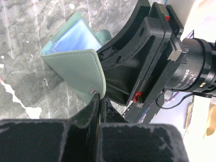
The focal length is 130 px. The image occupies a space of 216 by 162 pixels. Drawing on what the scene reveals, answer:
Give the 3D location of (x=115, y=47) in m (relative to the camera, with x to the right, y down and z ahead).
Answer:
(0.009, -0.040, 0.155)

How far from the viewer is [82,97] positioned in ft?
0.583

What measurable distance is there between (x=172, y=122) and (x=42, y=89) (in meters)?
0.564

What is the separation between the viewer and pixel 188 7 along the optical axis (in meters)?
0.099

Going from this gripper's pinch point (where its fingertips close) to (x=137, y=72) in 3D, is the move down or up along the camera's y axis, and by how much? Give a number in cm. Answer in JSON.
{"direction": "up", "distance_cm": 2.8}

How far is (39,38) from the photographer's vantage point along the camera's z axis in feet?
0.499

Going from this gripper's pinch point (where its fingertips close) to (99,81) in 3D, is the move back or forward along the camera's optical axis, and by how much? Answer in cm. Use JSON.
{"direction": "back", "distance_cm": 2.0}

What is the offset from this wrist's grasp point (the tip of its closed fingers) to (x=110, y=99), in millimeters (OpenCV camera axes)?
(2, 3, 16)

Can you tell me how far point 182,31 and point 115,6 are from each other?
16.7 centimetres

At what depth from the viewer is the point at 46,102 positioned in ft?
0.556

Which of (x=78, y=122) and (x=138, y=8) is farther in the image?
(x=138, y=8)

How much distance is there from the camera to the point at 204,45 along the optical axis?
127mm

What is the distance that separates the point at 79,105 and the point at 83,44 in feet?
0.302

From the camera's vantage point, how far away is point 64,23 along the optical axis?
171mm

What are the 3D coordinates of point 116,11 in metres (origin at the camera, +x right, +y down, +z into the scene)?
(0.015, -0.124, 0.233)

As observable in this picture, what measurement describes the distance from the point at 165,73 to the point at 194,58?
39mm

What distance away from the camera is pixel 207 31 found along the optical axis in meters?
0.541

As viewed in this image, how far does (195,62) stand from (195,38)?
30 millimetres

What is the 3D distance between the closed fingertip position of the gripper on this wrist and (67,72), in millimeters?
55

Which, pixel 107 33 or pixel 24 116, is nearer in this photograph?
pixel 24 116

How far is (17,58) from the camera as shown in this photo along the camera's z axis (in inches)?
5.51

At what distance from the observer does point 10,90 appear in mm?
140

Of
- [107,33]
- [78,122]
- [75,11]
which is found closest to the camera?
[78,122]

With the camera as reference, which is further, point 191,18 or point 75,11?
point 75,11

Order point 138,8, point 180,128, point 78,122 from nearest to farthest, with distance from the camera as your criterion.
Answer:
point 78,122 → point 138,8 → point 180,128

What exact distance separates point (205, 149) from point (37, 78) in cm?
104.2

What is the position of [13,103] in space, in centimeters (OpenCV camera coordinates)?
(-10.4, 2.4, 14.4)
